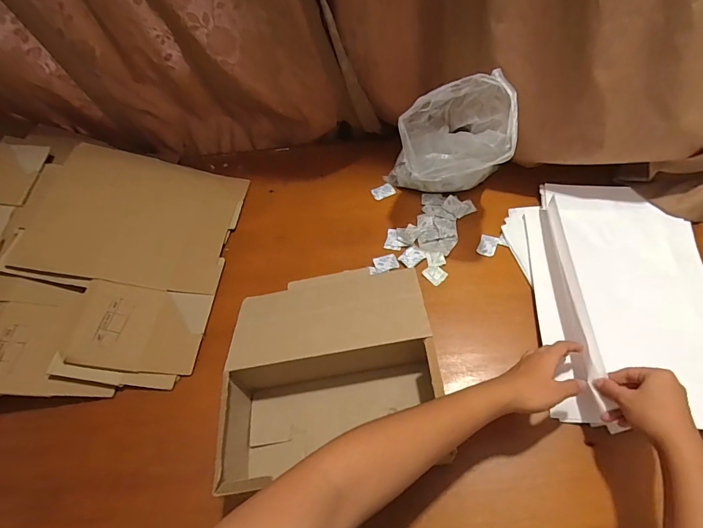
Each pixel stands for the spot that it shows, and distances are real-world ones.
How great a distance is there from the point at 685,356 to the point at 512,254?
271 millimetres

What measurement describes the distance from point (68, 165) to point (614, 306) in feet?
3.162

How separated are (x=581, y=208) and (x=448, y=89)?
0.333m

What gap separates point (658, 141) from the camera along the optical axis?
0.534 meters

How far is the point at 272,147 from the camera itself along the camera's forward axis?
2.999 ft

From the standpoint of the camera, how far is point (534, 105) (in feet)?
1.843

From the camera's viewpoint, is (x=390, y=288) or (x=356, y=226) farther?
(x=356, y=226)

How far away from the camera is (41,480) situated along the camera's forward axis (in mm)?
610

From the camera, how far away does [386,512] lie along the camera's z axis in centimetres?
51.1

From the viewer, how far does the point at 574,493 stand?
449mm

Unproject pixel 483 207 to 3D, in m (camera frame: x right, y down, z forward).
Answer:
(0.242, -0.102, 0.700)

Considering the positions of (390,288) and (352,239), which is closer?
(390,288)

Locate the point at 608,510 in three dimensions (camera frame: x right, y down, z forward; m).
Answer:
(0.302, 0.288, 0.434)

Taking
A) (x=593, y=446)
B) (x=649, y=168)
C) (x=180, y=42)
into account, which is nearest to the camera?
(x=593, y=446)

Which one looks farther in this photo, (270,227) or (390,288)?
(270,227)

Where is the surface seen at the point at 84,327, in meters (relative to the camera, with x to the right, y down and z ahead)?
(-0.401, 0.096, 0.637)

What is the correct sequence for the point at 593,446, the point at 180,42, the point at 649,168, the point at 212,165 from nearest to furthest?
the point at 593,446
the point at 649,168
the point at 180,42
the point at 212,165

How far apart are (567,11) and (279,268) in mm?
569

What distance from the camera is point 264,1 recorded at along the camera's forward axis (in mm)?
600

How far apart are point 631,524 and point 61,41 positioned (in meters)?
1.077

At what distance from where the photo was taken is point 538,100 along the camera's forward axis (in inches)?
21.82

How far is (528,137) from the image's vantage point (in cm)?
60.3

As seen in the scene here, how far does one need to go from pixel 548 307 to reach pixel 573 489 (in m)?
0.238
